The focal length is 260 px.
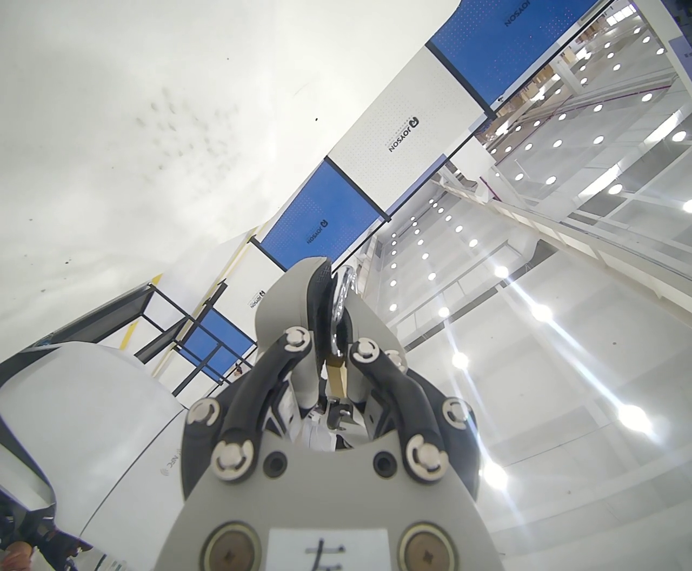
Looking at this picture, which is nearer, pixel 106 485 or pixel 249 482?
pixel 249 482

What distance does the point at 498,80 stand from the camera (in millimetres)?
2280

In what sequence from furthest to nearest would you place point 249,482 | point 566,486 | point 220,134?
point 566,486, point 220,134, point 249,482

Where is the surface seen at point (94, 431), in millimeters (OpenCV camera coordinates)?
(-331, 198, 328)

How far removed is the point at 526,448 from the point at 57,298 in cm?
872.4

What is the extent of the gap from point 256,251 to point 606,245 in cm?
770.5

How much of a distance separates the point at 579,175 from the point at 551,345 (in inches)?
199.81

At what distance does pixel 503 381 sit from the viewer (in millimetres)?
7101

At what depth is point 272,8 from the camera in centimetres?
14.8

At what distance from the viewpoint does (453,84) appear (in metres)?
2.389

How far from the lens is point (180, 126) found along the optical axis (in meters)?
0.169

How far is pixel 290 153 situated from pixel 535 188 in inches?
419.65

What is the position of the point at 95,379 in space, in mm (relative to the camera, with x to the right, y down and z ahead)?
(-367, 142, 373)

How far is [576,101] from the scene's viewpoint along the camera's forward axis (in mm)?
7908

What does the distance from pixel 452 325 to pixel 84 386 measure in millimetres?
9346

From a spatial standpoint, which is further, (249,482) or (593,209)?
(593,209)

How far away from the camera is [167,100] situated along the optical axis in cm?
14.3

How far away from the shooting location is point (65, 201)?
140 mm

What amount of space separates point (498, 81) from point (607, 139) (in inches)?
312.59

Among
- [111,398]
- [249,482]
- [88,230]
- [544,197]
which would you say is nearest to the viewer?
[249,482]

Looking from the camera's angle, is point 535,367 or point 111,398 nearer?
point 111,398

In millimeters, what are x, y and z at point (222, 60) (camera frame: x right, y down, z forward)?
(-71, -140, 152)

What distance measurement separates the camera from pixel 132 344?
115.20 inches
